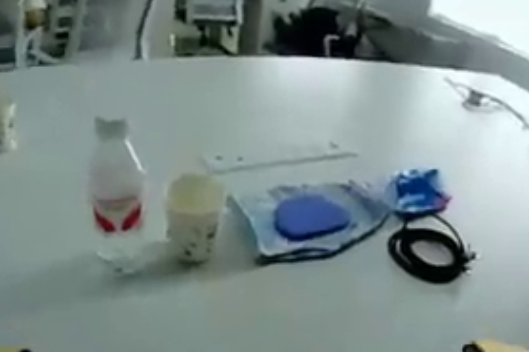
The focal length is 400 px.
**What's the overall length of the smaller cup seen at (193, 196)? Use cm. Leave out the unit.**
9.9

